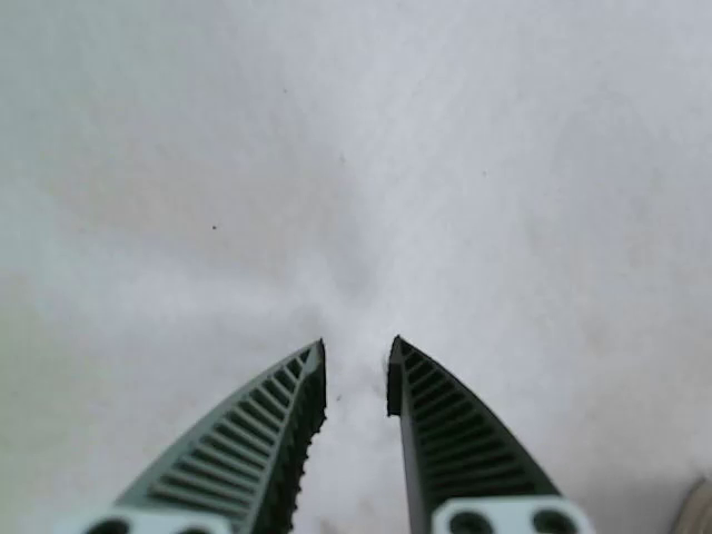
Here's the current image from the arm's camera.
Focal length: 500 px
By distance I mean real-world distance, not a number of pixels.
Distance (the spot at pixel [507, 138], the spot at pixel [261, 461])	11.3 cm
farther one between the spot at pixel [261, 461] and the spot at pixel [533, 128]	the spot at pixel [533, 128]
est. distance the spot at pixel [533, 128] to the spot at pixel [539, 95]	0.9 cm
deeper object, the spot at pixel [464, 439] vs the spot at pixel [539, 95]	the spot at pixel [539, 95]
